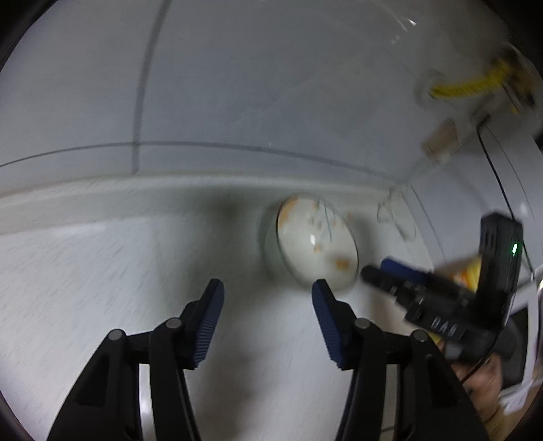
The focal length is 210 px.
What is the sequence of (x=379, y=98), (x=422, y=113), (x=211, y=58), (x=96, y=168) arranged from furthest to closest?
1. (x=422, y=113)
2. (x=379, y=98)
3. (x=96, y=168)
4. (x=211, y=58)

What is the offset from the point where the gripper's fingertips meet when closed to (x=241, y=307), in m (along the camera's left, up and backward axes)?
(0.026, -0.044, -0.066)

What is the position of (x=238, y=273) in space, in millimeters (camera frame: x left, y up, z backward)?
(30, -47, -213)

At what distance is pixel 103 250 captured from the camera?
151 millimetres

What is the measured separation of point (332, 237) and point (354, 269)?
0.05 metres

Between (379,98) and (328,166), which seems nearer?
(379,98)

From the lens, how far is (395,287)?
0.642 ft

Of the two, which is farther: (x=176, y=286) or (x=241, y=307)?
(x=241, y=307)

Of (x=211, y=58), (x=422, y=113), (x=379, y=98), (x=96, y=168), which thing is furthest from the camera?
(x=422, y=113)

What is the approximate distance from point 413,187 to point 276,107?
46.2cm

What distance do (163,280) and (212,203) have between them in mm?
93

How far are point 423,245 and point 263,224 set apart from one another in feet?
1.48

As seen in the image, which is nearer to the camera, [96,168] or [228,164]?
[96,168]

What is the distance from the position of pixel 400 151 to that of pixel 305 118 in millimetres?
182

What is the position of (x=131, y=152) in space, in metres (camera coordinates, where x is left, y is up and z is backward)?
(0.098, 0.054, -0.121)

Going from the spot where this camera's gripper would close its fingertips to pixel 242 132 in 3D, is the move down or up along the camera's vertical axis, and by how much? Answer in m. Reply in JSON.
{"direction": "up", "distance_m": 0.105}

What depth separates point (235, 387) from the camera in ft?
0.50

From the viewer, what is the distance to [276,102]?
0.12 m

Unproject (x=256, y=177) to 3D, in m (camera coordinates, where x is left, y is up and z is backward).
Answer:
(0.012, 0.052, -0.211)

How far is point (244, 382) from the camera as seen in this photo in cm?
15.9

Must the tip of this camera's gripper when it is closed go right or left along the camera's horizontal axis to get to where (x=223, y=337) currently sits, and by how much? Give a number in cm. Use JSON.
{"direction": "left", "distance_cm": 4.1}

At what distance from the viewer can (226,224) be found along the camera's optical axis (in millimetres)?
230

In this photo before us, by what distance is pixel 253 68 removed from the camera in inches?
3.64

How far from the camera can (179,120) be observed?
0.367 feet

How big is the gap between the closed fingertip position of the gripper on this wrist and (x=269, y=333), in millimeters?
100

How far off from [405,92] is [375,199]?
0.27 m

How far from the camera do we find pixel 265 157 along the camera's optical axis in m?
0.18
